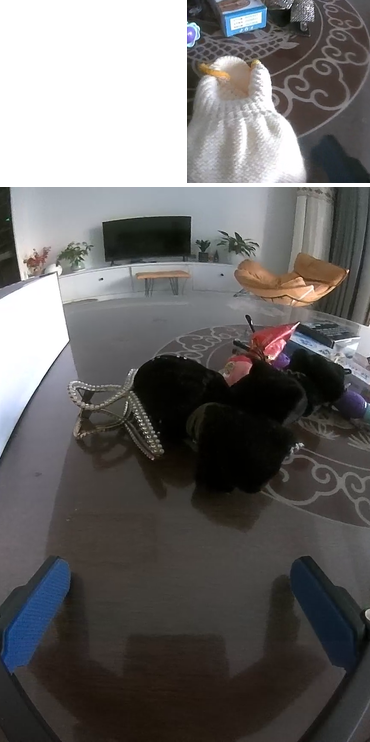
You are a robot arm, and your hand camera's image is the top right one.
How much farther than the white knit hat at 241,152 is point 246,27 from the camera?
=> 0.104 m
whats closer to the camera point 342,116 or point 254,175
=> Point 254,175
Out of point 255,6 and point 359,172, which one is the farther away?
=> Point 255,6
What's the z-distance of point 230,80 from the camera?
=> 0.125 m
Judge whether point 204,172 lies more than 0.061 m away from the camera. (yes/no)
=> Yes
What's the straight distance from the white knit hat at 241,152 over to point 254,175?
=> 0.012 m
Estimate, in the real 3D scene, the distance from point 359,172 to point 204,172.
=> 0.070 m
